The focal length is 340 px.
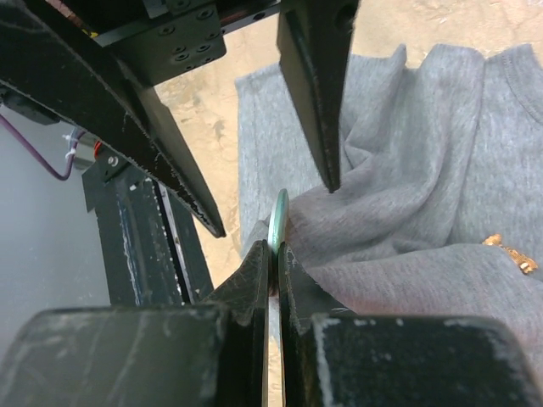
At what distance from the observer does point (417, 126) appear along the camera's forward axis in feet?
0.809

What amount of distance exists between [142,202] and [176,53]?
30.3 centimetres

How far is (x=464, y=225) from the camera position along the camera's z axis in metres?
0.226

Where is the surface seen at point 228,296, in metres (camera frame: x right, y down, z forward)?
(-0.013, 0.022, 0.084)

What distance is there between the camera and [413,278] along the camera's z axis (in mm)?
164

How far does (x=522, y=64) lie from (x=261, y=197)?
22.3 centimetres

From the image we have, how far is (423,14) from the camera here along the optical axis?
26.8cm

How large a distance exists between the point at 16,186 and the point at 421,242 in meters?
0.600

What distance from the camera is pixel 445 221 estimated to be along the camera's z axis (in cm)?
22.3

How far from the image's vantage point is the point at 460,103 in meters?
0.238

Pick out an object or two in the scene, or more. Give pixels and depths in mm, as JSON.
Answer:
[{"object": "thin greenish metal disc", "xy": [279, 216], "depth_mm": 141}]

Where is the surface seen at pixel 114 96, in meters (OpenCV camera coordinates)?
(-0.048, -0.033, 0.098)

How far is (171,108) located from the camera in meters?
0.414

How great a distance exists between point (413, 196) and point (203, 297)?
0.227 metres

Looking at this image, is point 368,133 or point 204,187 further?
point 368,133

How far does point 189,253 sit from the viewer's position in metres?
0.359

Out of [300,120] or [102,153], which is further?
[102,153]

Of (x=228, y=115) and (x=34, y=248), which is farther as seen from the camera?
(x=34, y=248)
